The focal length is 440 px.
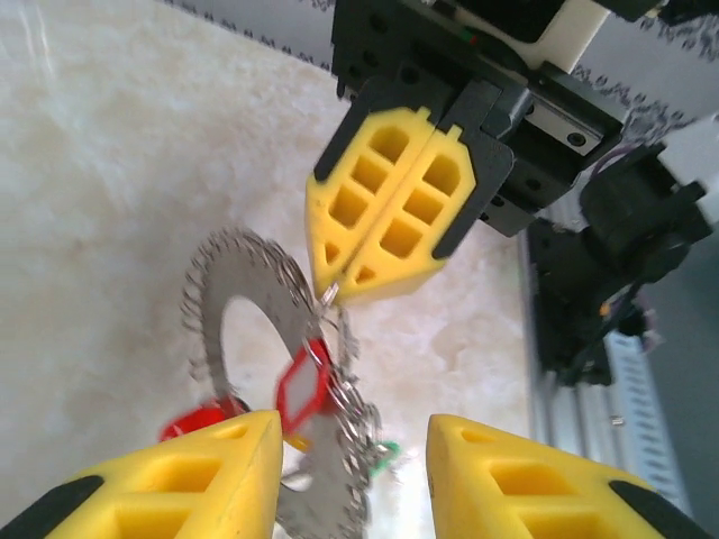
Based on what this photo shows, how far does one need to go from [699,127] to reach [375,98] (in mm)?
315

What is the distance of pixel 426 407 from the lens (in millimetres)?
318

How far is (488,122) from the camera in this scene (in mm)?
132

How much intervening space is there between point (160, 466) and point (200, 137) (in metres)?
0.40

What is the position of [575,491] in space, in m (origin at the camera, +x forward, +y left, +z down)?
(0.062, -0.032, 0.031)

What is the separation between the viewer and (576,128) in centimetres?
14.1

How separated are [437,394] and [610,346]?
207 mm

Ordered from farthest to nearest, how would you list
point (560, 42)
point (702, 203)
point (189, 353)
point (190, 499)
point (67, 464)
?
1. point (702, 203)
2. point (189, 353)
3. point (67, 464)
4. point (560, 42)
5. point (190, 499)

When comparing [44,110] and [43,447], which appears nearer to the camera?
[43,447]

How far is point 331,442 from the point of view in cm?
13.7

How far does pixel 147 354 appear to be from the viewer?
0.28 meters

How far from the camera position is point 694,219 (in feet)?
1.04

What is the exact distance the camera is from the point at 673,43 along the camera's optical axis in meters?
0.53

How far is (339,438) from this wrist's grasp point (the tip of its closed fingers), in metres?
0.04

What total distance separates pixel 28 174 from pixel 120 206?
2.77 inches

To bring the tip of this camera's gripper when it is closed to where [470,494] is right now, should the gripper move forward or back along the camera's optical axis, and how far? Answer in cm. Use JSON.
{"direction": "back", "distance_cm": 3.0}

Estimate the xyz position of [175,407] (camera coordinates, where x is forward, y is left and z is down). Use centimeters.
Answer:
(26.5, 10.6, 8.1)

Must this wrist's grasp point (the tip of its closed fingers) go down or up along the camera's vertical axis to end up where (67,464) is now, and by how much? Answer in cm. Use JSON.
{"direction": "down", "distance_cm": 6.7}

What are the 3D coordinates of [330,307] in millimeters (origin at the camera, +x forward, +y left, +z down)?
(138, 7, 11)

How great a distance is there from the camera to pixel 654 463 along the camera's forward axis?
35.0 centimetres

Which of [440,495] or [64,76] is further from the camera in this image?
[64,76]

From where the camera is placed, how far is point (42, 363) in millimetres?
256

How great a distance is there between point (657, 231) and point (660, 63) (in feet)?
1.19

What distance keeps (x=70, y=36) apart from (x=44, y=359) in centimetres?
36.9

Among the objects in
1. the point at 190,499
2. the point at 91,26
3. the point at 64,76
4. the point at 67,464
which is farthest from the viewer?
the point at 91,26

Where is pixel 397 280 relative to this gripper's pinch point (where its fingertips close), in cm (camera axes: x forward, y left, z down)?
(4.0, -1.3, -3.2)

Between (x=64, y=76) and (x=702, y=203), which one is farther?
(x=64, y=76)
